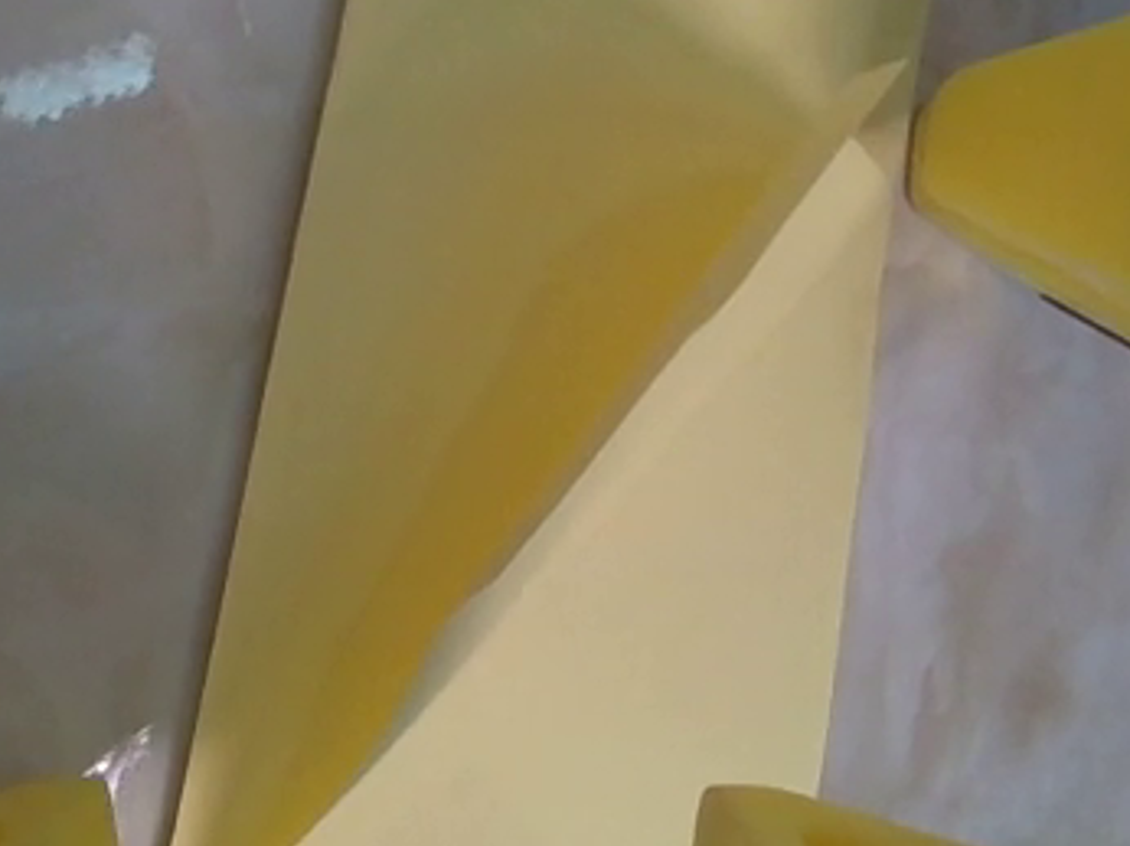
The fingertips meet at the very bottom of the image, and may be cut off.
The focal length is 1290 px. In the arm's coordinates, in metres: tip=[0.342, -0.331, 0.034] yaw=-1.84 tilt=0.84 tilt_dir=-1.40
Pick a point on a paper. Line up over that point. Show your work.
Paper: at (537, 589)
Going straight down, the gripper lands at: (255, 767)
Error right in the picture ≈ 0.035 m
Error up in the picture ≈ 0.009 m
Picture right, in the arm's axes = (cos(yaw), sin(yaw)) = (cos(-1.84), sin(-1.84)) = (-0.266, -0.964)
Picture up, in the arm's axes = (-sin(yaw), cos(yaw)) = (0.964, -0.266)
Move = error right * picture right + error up * picture up = 0.035 * (-0.266, -0.964) + 0.009 * (0.964, -0.266) = (-0.001, -0.036) m
New position = tip + move = (0.342, -0.331) + (-0.001, -0.036) = (0.341, -0.367) m
Distance to move = sqrt((-0.001)^2 + (-0.036)^2) = 0.036 m
Already lined up (within 0.02 m)? 0.036 >= 0.02, so no
